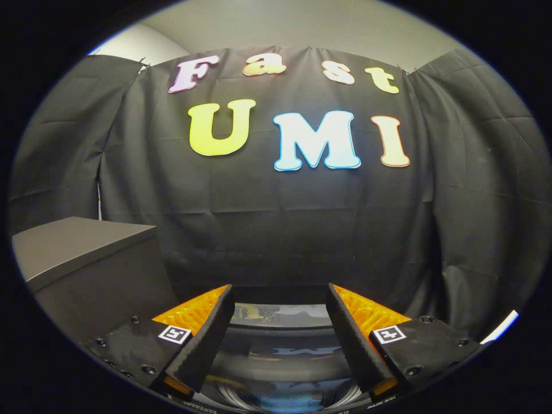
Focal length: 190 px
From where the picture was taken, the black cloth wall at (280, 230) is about 76 centimeters away.
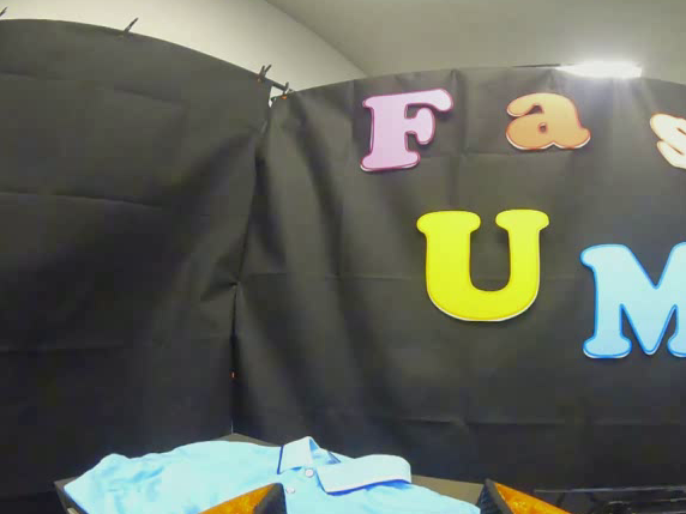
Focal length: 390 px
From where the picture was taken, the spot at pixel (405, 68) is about 225 centimeters away.
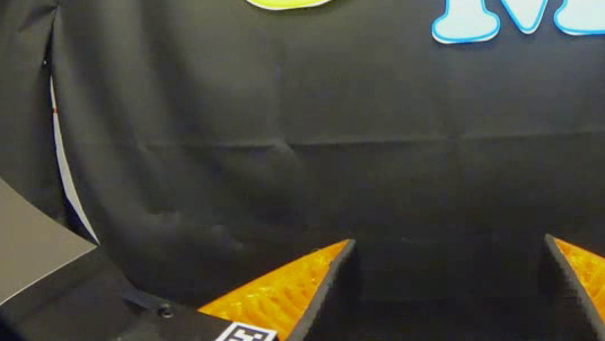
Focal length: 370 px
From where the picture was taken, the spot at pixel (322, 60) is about 62 centimeters away.
